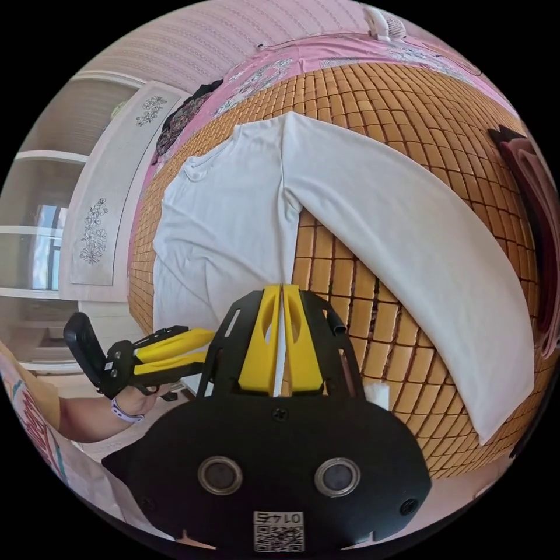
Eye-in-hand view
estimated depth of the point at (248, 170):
23.7 cm
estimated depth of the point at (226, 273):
24.3 cm
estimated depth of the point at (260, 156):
22.5 cm
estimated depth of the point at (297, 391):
5.6 cm
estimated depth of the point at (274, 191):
20.7 cm
